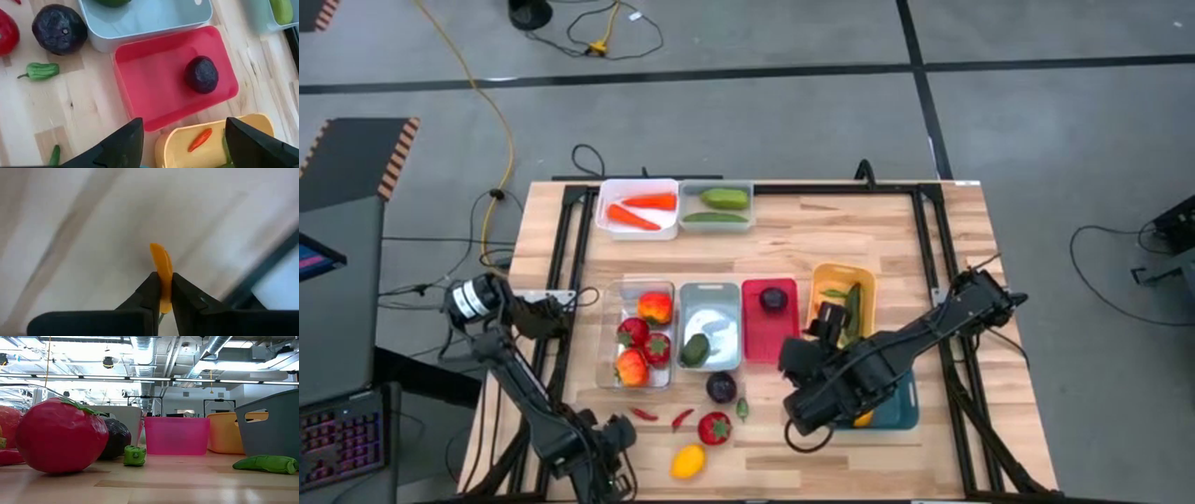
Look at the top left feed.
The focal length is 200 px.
What is the projected distance from the fingertips to the small red chili at <201, 138> along the approach direction? No need to be exact.
=> About 8 inches, forward only.
If I want the jaws centered on the small red chili at <201, 138> vertically in the wrist view, how far up or down do I go? No need to be exact.
=> Approximately 6 inches down.
how far left-right is the small red chili at <201, 138> relative to the hand
No need to be exact.
=> Probably 2 inches right.
